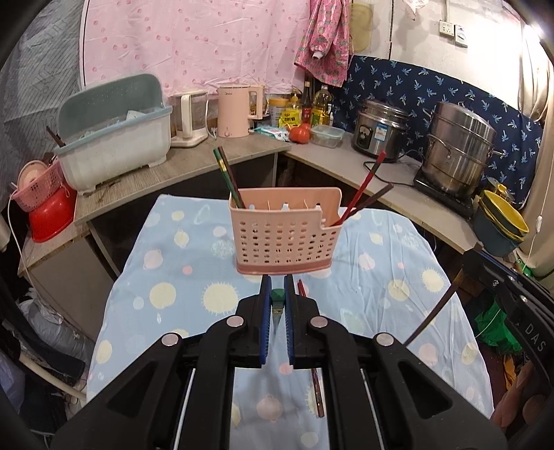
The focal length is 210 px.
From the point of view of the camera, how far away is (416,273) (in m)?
0.390

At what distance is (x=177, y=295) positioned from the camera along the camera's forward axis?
1.082 feet

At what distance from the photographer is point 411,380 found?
0.044m

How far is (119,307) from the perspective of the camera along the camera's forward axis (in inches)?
11.29

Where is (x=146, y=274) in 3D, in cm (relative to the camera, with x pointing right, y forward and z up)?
(-25.3, 35.1, -9.6)

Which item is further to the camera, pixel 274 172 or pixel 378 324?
pixel 274 172

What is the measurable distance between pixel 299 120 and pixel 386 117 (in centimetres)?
42.5

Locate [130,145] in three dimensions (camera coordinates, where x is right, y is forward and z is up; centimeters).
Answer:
(-42.7, 47.9, 23.1)

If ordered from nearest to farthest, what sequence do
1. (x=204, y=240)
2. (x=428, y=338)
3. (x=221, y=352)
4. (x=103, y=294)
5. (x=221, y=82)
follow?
(x=221, y=352) → (x=428, y=338) → (x=204, y=240) → (x=103, y=294) → (x=221, y=82)

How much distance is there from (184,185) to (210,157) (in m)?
0.129

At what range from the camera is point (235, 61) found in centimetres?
78.0

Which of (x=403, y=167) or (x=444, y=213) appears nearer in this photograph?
(x=444, y=213)

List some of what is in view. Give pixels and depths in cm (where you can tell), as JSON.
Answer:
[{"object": "pink slotted utensil caddy", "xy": [284, 232], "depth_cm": 33.0}, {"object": "dark brown chopstick", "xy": [433, 313]}, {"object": "green chopstick", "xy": [277, 301], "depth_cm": 11.2}, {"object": "rice cooker", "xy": [379, 128], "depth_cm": 76.7}, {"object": "dish drainer", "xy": [114, 145], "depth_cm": 44.2}, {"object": "steel steamer pot", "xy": [457, 149]}]

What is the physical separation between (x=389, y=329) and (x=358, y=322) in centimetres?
5.9

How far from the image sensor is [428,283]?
0.367 m

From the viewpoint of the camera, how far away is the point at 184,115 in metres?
0.646

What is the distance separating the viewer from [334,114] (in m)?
1.240

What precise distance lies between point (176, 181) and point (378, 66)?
114.3cm
